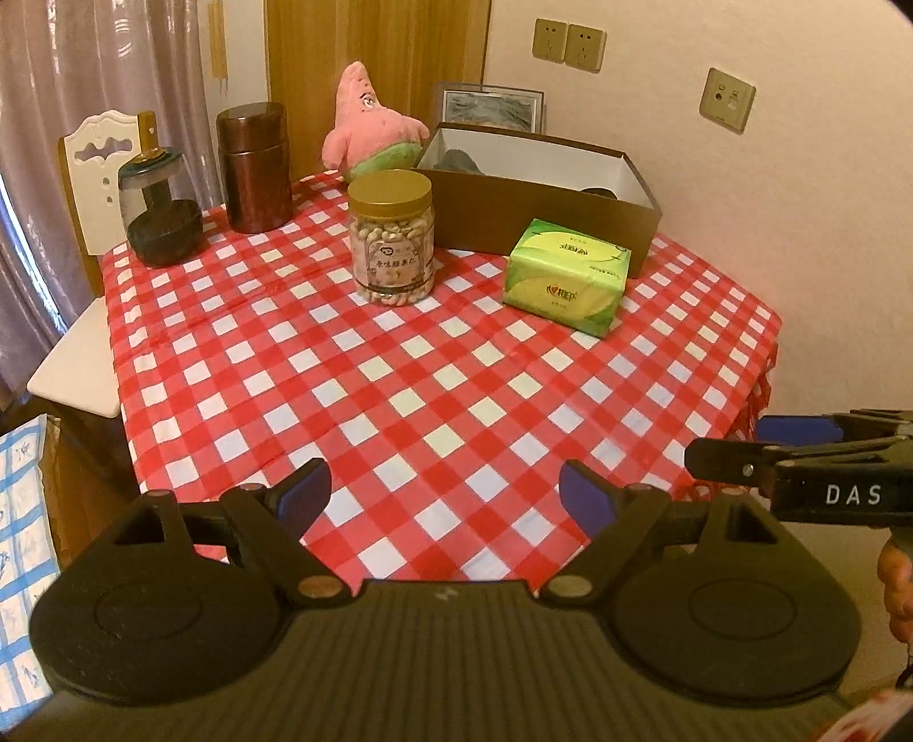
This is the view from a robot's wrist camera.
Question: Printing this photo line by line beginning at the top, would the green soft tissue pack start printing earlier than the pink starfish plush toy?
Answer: no

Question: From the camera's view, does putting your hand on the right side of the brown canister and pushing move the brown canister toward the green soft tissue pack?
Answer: no

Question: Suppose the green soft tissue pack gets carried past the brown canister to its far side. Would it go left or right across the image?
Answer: left

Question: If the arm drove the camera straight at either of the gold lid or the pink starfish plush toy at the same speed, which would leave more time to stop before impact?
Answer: the pink starfish plush toy

